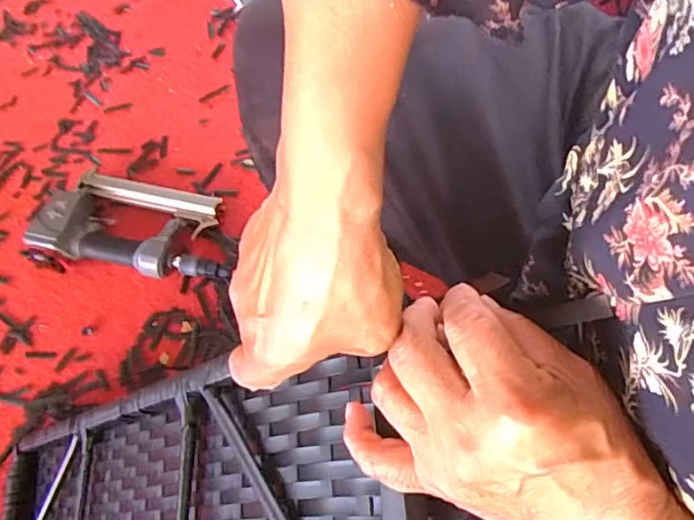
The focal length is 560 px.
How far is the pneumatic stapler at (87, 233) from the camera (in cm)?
79.8
